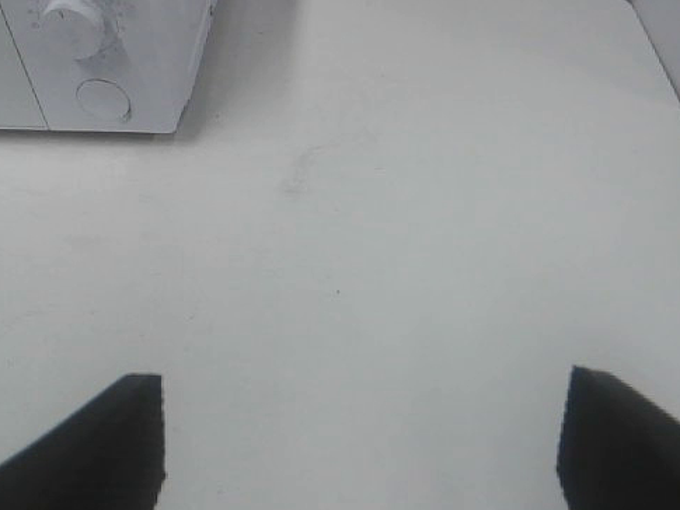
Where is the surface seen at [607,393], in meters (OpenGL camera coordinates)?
(0.040, -0.021, -0.105)

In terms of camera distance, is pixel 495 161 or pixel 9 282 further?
pixel 495 161

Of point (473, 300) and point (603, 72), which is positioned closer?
point (473, 300)

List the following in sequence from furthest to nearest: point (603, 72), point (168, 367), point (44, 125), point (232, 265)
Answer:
point (603, 72), point (44, 125), point (232, 265), point (168, 367)

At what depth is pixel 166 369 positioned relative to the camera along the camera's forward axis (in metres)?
0.414

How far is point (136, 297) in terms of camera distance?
1.466ft

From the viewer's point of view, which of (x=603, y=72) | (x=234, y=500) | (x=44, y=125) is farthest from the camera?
(x=603, y=72)

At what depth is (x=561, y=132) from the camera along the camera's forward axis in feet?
1.812

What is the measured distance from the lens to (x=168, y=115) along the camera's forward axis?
510 millimetres

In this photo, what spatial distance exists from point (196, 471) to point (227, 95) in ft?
1.045

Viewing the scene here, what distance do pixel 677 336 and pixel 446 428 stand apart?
16.0 centimetres

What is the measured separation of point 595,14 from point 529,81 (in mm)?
136

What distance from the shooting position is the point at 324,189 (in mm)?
508

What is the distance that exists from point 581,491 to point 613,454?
1.6 cm

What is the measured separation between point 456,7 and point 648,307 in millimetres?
363

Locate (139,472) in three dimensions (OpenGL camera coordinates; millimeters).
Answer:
(-30, -33, -108)

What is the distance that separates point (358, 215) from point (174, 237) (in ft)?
0.415

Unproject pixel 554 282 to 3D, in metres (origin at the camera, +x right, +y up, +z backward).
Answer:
(0.140, -0.018, -0.455)

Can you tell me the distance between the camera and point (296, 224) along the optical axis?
486mm

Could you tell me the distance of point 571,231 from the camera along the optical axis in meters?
0.484

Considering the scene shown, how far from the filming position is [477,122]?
0.559 m

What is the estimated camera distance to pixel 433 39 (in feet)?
2.077

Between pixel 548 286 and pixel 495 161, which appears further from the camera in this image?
pixel 495 161
